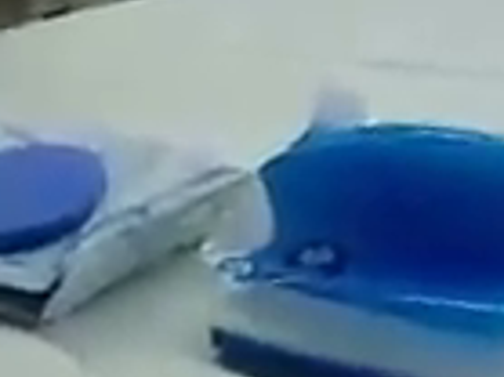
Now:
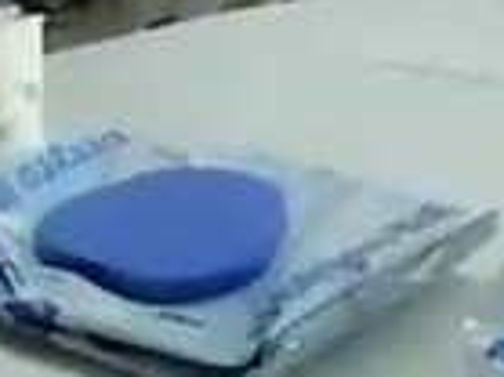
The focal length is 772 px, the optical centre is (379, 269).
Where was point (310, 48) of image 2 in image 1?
[183, 36]
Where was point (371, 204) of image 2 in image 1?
[173, 167]
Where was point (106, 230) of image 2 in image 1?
out of view
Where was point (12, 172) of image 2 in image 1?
out of view
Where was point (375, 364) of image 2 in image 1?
[160, 290]
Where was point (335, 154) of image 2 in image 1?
[170, 130]
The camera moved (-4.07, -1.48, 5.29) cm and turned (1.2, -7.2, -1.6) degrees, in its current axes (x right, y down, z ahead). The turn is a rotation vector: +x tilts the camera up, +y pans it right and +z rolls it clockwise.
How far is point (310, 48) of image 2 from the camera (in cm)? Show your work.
Match in image 1: (183, 36)
Lens distortion: too large to triangulate
Estimated depth ~ 69.9 cm
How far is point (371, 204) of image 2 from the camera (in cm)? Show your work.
Match in image 1: (173, 167)
Lens distortion: too large to triangulate
Estimated depth ~ 25.4 cm
